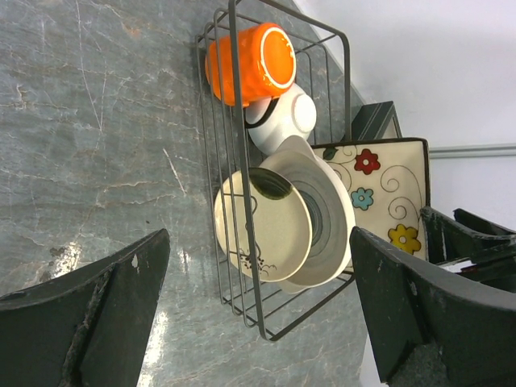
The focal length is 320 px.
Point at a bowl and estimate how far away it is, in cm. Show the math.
Pixel: (319, 185)
Edges: (299, 137), (321, 284)
Size in the image = √((321 − 299)² + (284 − 137)²) = 149 px
Real size ≈ 18.3 cm
Distance from the camera = focal length × real size / size in the image = 320 × 18.3 / 149 = 39.3 cm
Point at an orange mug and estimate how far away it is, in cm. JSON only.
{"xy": [266, 50], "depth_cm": 35.9}
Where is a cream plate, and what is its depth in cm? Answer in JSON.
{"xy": [280, 211], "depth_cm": 39.0}
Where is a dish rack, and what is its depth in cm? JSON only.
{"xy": [291, 306], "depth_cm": 59.9}
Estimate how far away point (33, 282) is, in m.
0.294
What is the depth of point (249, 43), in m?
0.355
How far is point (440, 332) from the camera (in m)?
0.074
